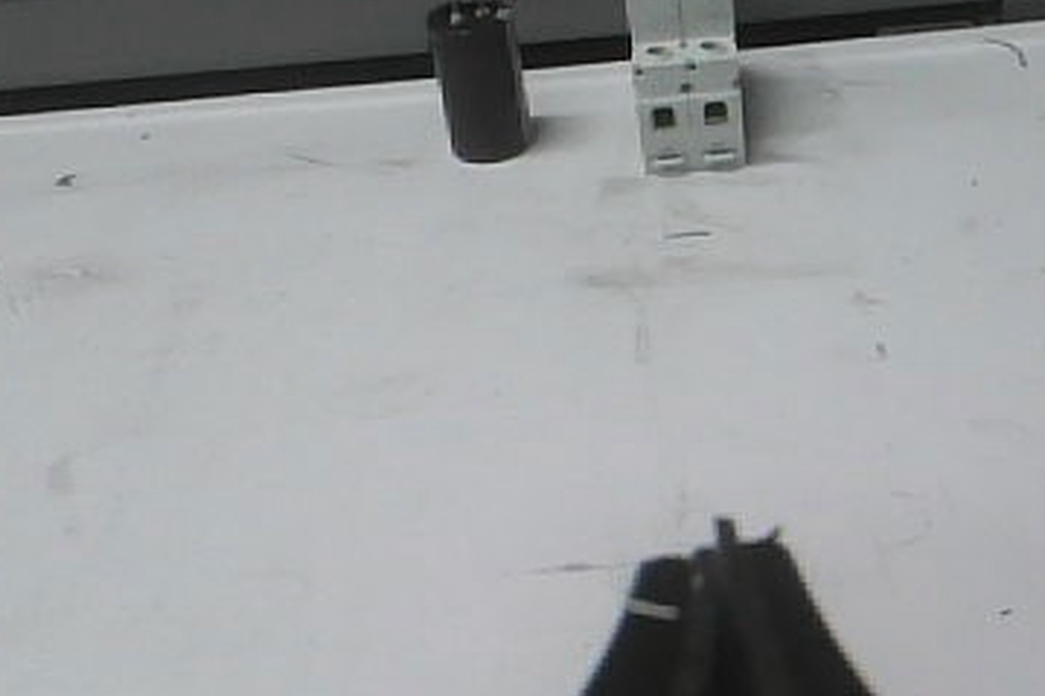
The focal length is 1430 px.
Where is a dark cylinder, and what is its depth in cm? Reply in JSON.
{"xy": [478, 82], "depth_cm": 49.1}
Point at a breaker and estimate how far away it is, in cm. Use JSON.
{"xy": [688, 50], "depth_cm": 46.9}
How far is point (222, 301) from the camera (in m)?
0.449
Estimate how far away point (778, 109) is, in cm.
52.3
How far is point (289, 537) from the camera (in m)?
0.356
